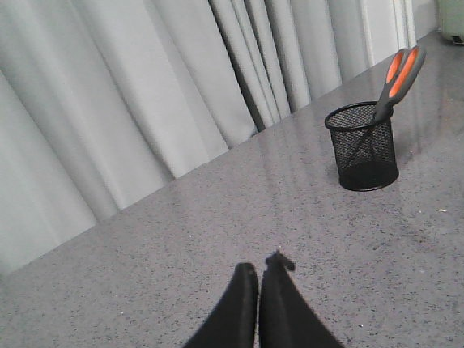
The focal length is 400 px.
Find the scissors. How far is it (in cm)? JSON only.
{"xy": [407, 61], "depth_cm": 50.6}
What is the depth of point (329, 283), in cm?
40.9
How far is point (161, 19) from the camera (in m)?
0.675
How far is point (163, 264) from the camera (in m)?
0.515
